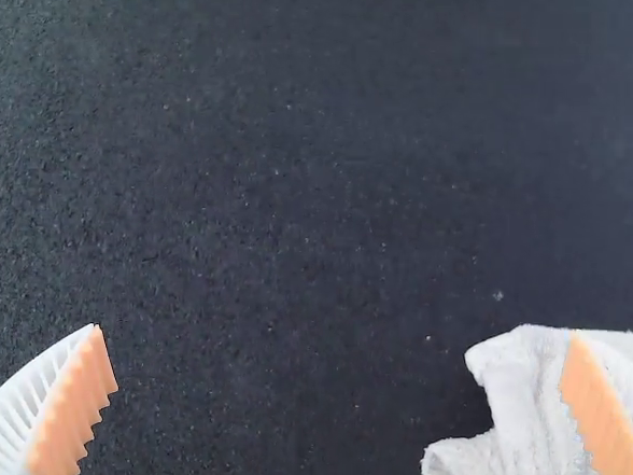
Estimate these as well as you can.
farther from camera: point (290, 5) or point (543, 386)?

point (290, 5)

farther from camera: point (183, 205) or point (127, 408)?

point (183, 205)

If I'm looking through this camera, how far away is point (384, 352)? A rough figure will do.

roughly 211 millimetres

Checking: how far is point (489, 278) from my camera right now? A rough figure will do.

roughly 229 millimetres

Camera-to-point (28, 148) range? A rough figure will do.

roughly 212 millimetres

